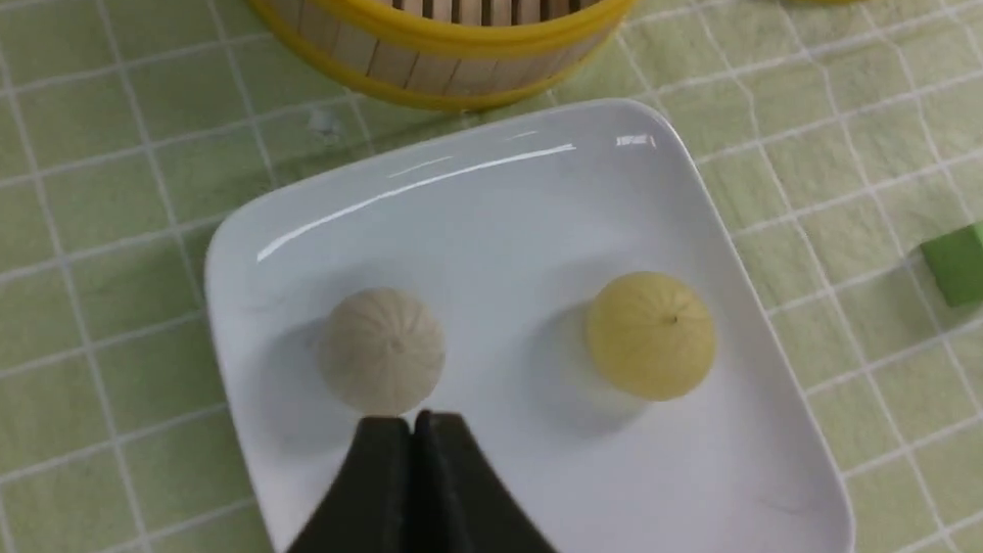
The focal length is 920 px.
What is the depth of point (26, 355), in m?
0.37
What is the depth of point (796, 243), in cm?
45.7
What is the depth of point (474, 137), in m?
0.42
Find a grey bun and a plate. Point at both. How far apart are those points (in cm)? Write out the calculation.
Grey bun: at (381, 351), depth ≈ 36.4 cm
Plate: at (486, 178), depth ≈ 42.8 cm
Gap in the image plane ≈ 8.8 cm
Depth gap = 42.8 - 36.4 = 6.4 cm
Distance = √(gap in the image plane² + depth gap²) = √(8.8² + 6.4²) = 10.9 cm
